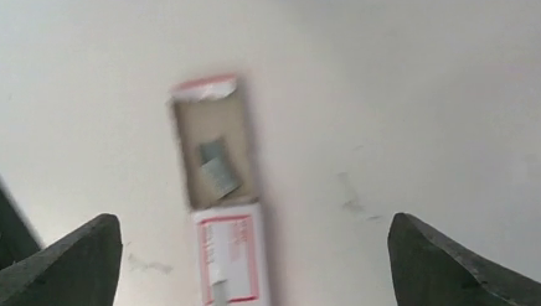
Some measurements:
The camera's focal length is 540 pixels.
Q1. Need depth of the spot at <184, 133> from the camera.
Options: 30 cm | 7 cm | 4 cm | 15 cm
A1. 30 cm

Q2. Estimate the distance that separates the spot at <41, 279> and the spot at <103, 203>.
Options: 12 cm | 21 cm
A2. 21 cm

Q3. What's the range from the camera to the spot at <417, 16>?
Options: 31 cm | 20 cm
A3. 31 cm

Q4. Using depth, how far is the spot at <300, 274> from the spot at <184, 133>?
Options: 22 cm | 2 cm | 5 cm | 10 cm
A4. 10 cm

